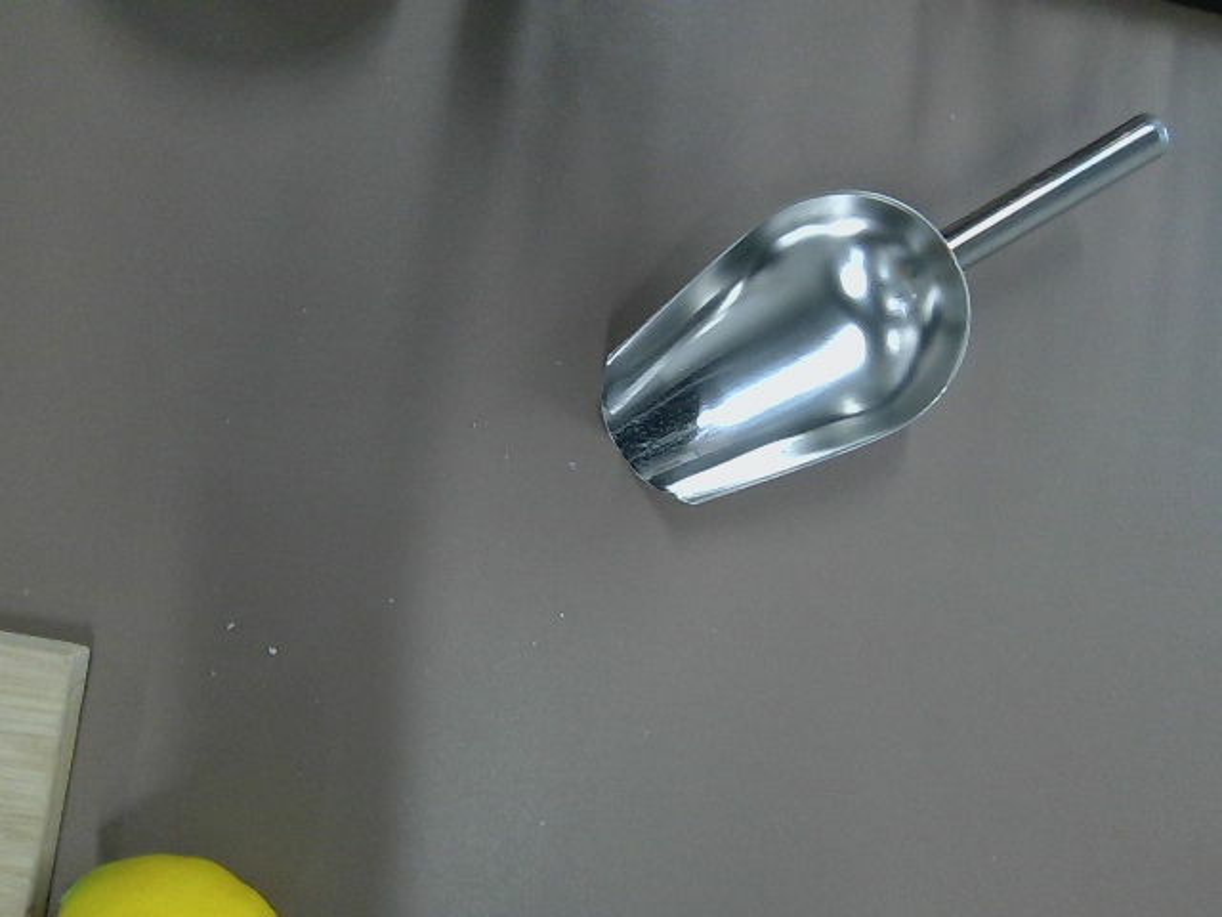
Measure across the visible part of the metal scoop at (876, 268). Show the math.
Actual size ~ 8.6 cm
Opposite edges: (825, 196), (953, 375)
Size in the image = sqrt((953 - 825)**2 + (375 - 196)**2) = 220 px
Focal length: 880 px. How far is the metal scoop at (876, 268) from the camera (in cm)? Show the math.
Distance = focal length * actual size / size in the image = 880 * 8.6 / 220 = 34.4 cm
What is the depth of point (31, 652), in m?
0.341
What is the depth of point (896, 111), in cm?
38.9
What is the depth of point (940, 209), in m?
0.391
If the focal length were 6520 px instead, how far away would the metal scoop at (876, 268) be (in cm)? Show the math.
Distance = focal length * actual size / size in the image = 6520 * 8.6 / 220 = 254.9 cm
